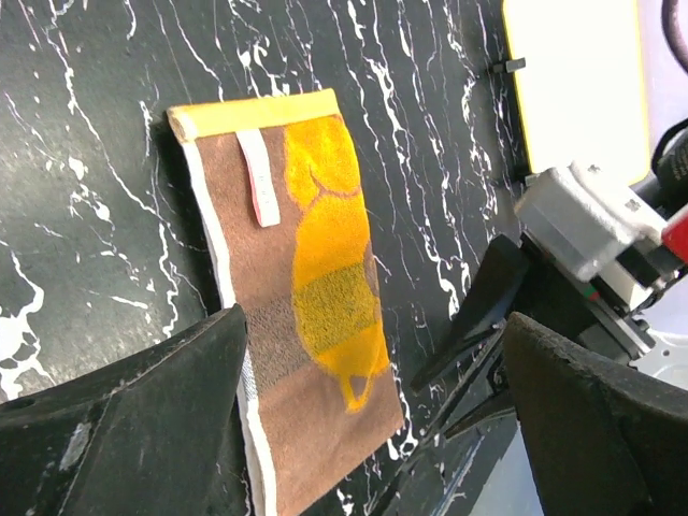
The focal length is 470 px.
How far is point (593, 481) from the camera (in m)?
0.085
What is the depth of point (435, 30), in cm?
47.5
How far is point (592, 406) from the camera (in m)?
0.085
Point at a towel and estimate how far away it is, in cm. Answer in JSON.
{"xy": [267, 145], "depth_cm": 27.3}
